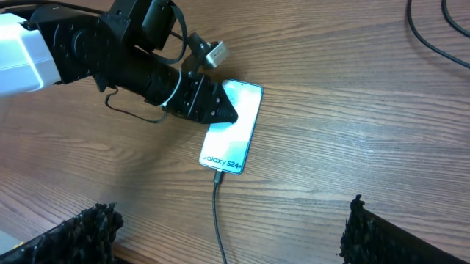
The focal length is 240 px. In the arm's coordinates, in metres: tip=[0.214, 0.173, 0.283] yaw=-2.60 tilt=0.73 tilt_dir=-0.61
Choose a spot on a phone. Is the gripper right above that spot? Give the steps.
Phone: at (224, 152)
Spot straight below the gripper: (299, 194)
Offset right in the picture ≈ -0.123 m
Offset up in the picture ≈ 0.068 m
Picture right, in the arm's axes = (cos(yaw), sin(yaw)) = (cos(-2.60), sin(-2.60)) = (-0.857, -0.516)
Picture up, in the arm's axes = (-sin(yaw), cos(yaw)) = (0.516, -0.857)
Move = offset right · picture right + offset up · picture up = -0.123 · (-0.857, -0.516) + 0.068 · (0.516, -0.857) = (0.140, 0.005) m
New position = tip + move = (0.214, 0.173) + (0.140, 0.005) = (0.354, 0.178) m
Distance to move = √(0.140² + 0.005²) = 0.140 m
Lined up (within 0.02 m)? 0.140 ≥ 0.02, so no
